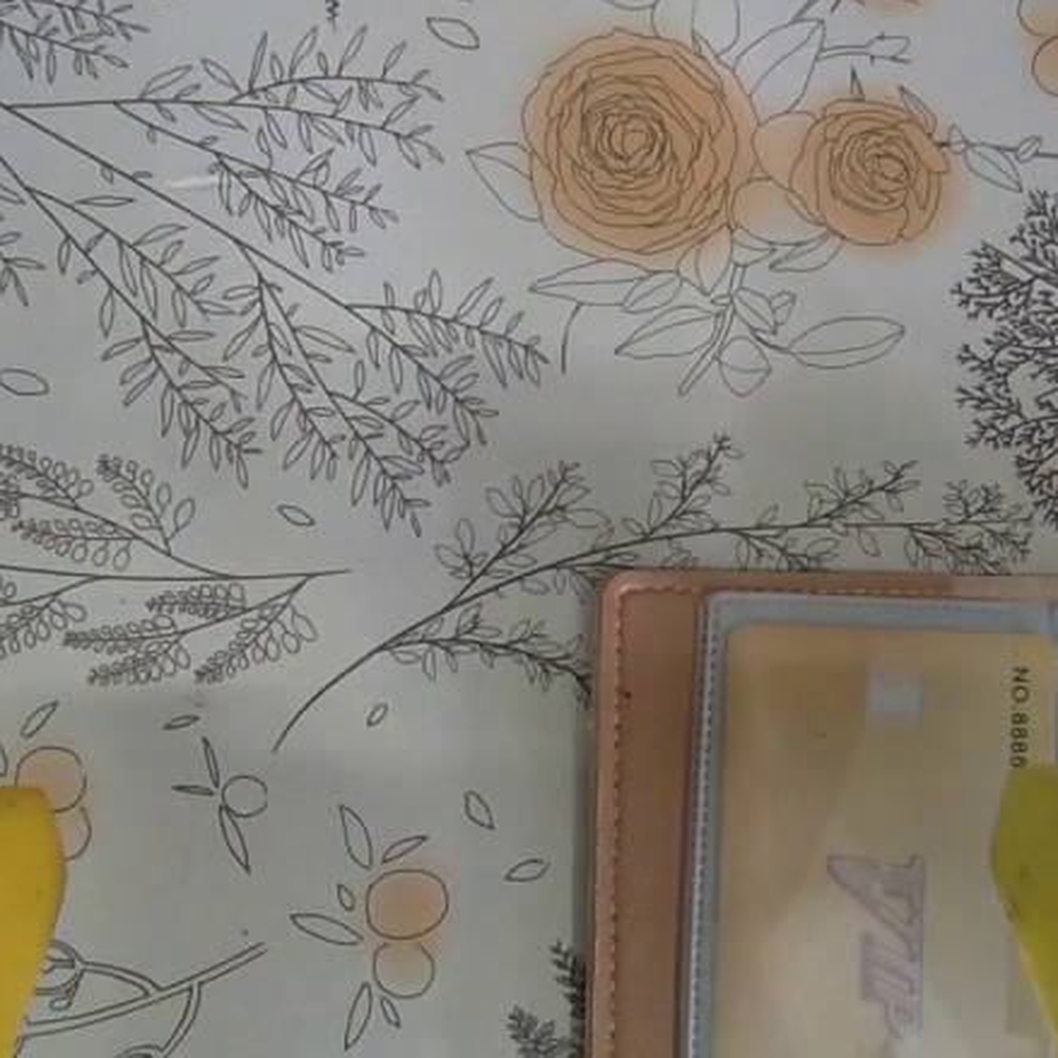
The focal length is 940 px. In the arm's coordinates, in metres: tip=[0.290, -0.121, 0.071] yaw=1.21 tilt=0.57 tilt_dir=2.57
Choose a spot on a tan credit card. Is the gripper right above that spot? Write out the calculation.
Tan credit card: pixel (871, 743)
Going straight down, the gripper lands at: (477, 735)
Gap right in the image ≈ 0.066 m
Gap up in the image ≈ -0.004 m
Image right, in the arm's axes = (cos(yaw), sin(yaw)) = (cos(1.21), sin(1.21)) = (0.353, 0.936)
Image up, in the arm's axes = (-sin(yaw), cos(yaw)) = (-0.936, 0.353)
Move = gap right × image right + gap up × image up = 0.066 × (0.353, 0.936) + (-0.004) × (-0.936, 0.353) = (0.027, 0.060) m
Goal = tip + move = (0.290, -0.121) + (0.027, 0.060) = (0.317, -0.061) m
Distance to move = √(0.027² + 0.060²) = 0.066 m
Lined up (within 0.02 m)? 0.066 ≥ 0.02, so no
